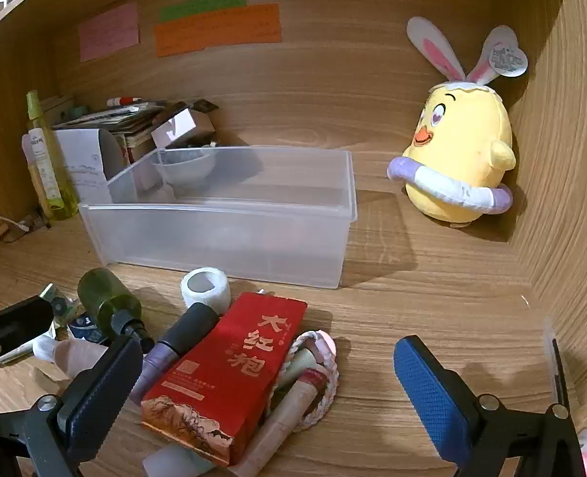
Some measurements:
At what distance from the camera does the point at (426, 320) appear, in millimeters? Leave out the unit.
222
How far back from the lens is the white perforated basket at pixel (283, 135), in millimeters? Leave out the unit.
Not visible.
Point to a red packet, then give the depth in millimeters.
(225, 373), 144 mm
